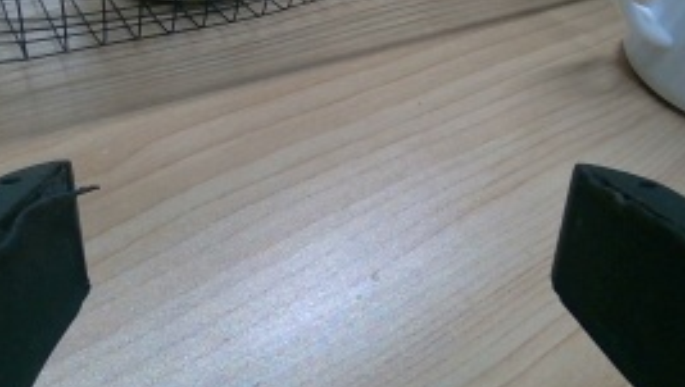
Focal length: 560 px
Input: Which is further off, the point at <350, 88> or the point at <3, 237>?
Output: Of the point at <350, 88> and the point at <3, 237>, the one farther from the camera is the point at <350, 88>.
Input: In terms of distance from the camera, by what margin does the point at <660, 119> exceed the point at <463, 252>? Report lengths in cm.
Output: Taking the point at <463, 252> as the reference, the point at <660, 119> is farther away by 7.8 cm.
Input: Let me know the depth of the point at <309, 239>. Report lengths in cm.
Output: The z-distance from the camera to the point at <309, 239> is 17.1 cm.
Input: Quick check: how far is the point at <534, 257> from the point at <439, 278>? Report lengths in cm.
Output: The distance from the point at <534, 257> to the point at <439, 278> is 3.7 cm.
